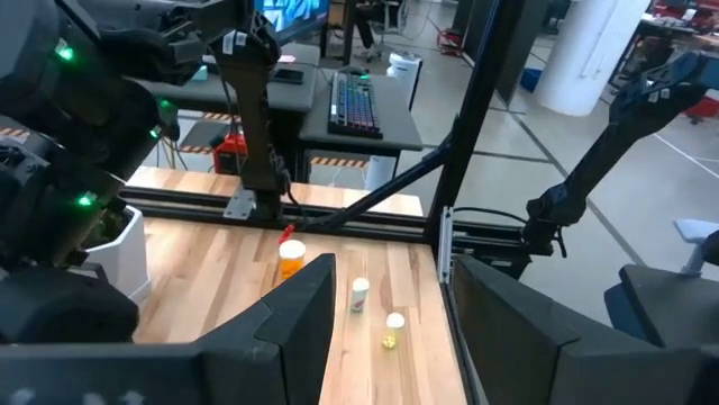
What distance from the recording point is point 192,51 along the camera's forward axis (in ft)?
0.84

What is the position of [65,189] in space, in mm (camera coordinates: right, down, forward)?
(-178, -10, 216)

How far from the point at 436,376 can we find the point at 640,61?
5.70 meters

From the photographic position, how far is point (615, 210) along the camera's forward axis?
260.4 cm

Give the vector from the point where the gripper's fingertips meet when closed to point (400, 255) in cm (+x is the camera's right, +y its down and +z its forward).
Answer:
(6.8, 8.4, 64.3)

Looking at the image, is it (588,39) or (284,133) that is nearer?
(284,133)

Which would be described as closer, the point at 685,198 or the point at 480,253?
the point at 480,253

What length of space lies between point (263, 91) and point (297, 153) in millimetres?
499

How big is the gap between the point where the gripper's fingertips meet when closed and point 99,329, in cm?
17.8

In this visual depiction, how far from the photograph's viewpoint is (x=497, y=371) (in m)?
0.08

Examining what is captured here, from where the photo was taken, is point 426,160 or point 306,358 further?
point 426,160

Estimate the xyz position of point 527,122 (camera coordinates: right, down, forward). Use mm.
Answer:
(1682, -855, 3698)

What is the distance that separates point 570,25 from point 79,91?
4.42m

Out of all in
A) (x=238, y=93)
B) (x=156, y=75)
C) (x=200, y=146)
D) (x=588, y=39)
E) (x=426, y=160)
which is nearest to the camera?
(x=156, y=75)

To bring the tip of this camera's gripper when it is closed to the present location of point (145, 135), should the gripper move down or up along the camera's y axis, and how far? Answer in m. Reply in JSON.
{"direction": "up", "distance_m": 0.066}

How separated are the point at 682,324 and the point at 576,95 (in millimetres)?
3419

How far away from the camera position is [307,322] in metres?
0.07

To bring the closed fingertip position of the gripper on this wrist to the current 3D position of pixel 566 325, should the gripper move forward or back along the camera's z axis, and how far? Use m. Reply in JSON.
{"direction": "back", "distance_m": 0.046}

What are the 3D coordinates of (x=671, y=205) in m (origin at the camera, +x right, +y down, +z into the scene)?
(2.378, -0.005, 2.773)

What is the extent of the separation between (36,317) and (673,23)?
19.514 feet

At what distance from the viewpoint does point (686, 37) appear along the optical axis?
4.28m

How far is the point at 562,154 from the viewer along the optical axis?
10.518 feet

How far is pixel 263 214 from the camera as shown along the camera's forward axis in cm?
75.4

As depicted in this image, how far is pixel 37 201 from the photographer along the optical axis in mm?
209

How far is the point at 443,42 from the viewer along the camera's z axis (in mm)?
5245

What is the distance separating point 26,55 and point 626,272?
1.49m

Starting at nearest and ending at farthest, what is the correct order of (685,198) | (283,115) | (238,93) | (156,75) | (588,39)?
(156,75), (238,93), (283,115), (685,198), (588,39)
